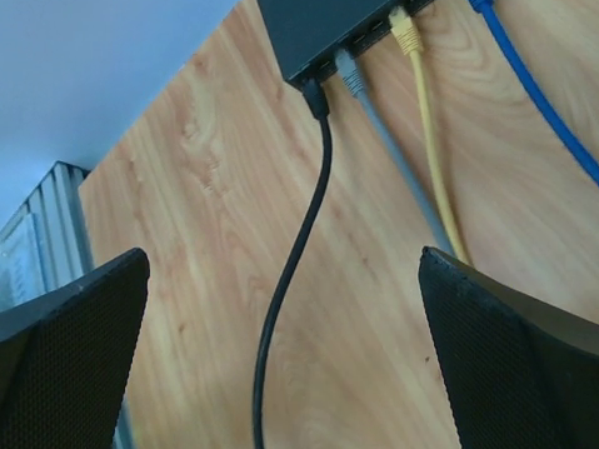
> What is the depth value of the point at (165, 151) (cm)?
about 43.6 cm
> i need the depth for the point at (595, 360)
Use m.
about 0.071 m
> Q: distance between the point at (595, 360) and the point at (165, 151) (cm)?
about 40.9 cm
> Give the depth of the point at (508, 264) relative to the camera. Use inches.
about 9.8 in
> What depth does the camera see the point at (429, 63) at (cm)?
about 29.4 cm
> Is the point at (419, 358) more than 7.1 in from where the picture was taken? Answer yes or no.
yes
